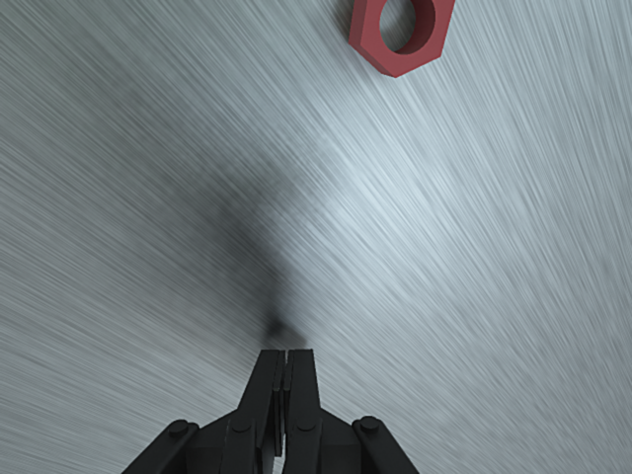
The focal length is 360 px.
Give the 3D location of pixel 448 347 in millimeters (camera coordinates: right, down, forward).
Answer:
(54, 45, 149)

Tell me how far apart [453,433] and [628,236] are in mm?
119

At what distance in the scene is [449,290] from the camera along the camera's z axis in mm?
133

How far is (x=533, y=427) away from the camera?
0.638 ft

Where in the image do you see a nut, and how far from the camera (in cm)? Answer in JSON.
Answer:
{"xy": [416, 46], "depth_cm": 8.3}

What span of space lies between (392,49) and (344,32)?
13 mm

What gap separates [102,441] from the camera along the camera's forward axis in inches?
5.41

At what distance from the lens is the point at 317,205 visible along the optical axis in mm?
106

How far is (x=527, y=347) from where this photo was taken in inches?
6.25

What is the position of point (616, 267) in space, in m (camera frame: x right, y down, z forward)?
(0.119, 0.012, 0.144)

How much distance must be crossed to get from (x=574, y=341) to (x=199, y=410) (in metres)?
0.16

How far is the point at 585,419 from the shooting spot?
20.1cm

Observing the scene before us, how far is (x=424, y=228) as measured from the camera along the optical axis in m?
0.12

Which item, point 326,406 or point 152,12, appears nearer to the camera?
point 152,12

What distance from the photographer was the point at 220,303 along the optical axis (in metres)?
0.12

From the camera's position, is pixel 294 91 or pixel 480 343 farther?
pixel 480 343

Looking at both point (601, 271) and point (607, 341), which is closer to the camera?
point (601, 271)

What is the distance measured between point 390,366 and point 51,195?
0.421ft
